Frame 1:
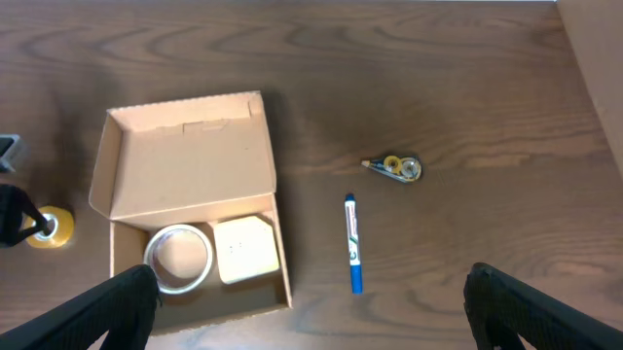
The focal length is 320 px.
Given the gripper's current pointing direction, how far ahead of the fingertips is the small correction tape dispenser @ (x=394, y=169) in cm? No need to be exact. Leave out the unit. 38
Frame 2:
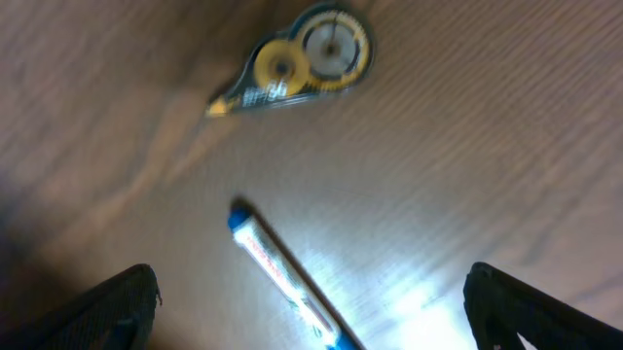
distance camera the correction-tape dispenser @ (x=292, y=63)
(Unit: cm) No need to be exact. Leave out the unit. 17
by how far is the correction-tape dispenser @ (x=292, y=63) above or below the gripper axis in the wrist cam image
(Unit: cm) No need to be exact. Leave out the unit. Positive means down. -5
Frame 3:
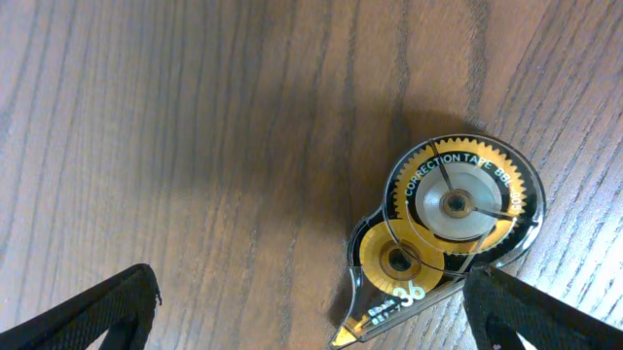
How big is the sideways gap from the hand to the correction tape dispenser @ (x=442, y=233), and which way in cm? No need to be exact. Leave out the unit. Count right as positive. +4
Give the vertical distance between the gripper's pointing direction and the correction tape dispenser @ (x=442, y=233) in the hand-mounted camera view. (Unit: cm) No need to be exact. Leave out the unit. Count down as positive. -1
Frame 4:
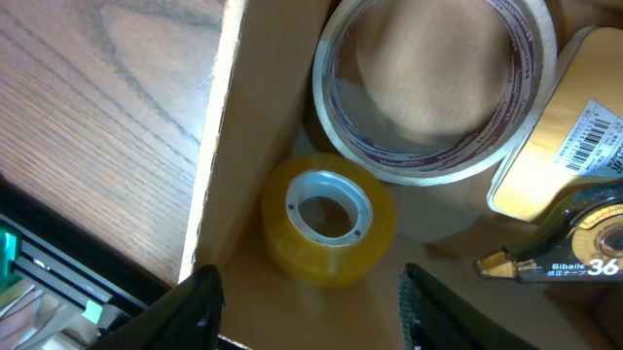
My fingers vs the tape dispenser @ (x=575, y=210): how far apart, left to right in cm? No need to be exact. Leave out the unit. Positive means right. +11
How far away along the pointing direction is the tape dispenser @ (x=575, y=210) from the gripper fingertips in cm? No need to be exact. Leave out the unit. 4
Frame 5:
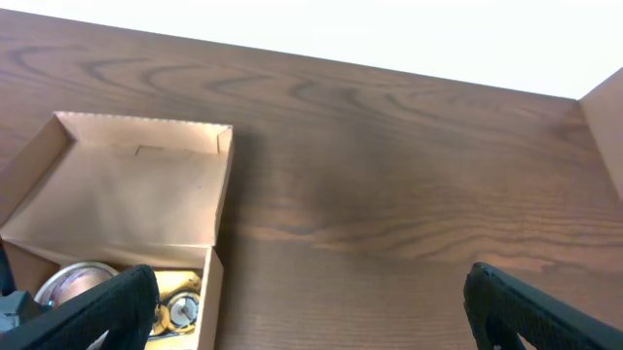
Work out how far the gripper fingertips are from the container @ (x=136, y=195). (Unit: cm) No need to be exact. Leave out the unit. 30
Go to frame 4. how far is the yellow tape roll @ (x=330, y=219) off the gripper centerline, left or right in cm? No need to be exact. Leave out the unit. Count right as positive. +1
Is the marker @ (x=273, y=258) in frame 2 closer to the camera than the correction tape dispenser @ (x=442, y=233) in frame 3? No.
